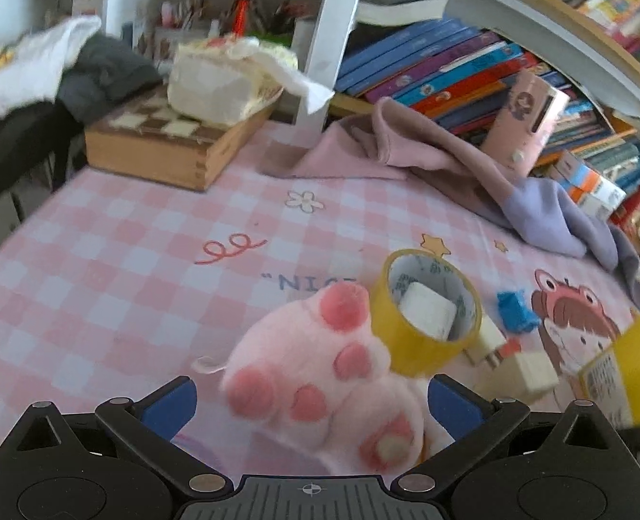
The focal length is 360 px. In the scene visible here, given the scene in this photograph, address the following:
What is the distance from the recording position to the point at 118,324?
0.211 meters

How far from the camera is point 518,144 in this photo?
0.445 metres

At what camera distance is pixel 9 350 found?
0.168 m

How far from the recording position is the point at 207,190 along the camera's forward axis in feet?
1.099

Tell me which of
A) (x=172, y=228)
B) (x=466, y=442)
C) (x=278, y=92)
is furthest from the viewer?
(x=278, y=92)

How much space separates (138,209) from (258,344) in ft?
0.684

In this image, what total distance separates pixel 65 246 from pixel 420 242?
1.096ft

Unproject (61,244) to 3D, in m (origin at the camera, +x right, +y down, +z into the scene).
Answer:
(-0.217, -0.018, 0.244)

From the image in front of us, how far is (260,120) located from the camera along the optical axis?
444 mm

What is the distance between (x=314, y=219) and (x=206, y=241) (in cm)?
10.7

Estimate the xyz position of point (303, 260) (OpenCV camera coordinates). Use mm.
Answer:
(-14, 1, 297)

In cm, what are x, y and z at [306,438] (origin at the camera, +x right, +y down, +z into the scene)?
(-0.6, 8.0, 14.8)

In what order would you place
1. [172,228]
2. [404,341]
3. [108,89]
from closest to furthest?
[404,341]
[172,228]
[108,89]

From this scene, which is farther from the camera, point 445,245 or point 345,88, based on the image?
point 345,88

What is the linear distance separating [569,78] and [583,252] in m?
0.288

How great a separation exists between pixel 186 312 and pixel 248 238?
0.093m

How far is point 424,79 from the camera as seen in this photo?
0.492 metres

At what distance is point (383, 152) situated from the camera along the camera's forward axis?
1.240 feet

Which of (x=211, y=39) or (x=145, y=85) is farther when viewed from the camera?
(x=145, y=85)

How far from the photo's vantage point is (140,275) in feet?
0.803

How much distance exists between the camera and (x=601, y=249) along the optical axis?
0.443 meters

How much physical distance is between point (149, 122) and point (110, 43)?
24.7 centimetres

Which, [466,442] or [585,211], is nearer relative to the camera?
[466,442]
